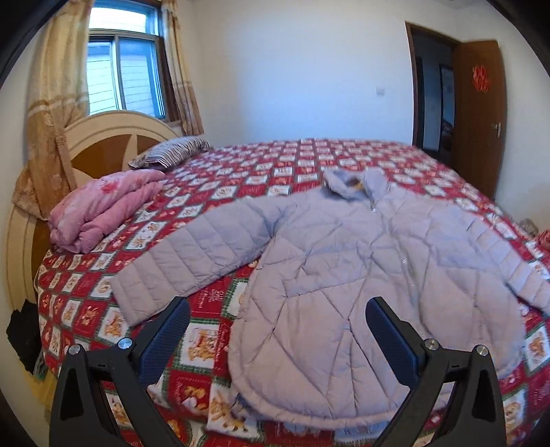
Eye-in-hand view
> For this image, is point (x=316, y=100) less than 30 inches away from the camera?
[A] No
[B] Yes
[A] No
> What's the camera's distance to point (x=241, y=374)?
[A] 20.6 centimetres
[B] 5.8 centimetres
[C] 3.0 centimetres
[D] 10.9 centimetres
[A] 20.6 centimetres
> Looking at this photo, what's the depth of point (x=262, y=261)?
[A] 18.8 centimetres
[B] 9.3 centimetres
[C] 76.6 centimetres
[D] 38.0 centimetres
[D] 38.0 centimetres
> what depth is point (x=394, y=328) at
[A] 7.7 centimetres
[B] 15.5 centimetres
[A] 7.7 centimetres
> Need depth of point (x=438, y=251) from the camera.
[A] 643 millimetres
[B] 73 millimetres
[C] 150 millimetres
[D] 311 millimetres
[D] 311 millimetres
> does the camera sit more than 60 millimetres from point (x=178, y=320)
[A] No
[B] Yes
[B] Yes
